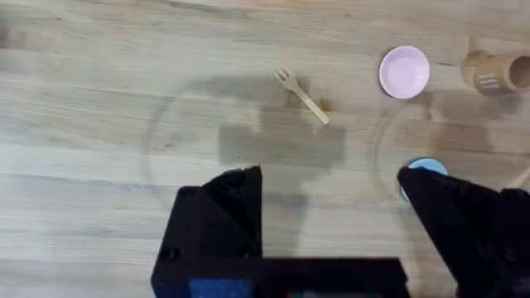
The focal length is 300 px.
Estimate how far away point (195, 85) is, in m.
0.456
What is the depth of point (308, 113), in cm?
47.3
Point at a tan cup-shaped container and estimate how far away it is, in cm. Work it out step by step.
Position in the image: (494, 73)
Endpoints: (500, 55), (502, 94)
Size in the image = √((502 - 500)² + (94 - 55)²) = 39 px
True size ≈ 5.7 cm
Depth = focal length × true size / size in the image = 300 × 5.7 / 39 = 43.8 cm
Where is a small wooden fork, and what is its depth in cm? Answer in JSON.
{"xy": [300, 93], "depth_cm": 46.5}
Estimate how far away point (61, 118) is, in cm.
44.9
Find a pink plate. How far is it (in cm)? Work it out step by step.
Position in the image: (405, 71)
Endpoints: (403, 45), (403, 98)
Size in the image = 98 - 45 = 53 px
True size ≈ 8.0 cm
Depth = focal length × true size / size in the image = 300 × 8.0 / 53 = 45.3 cm
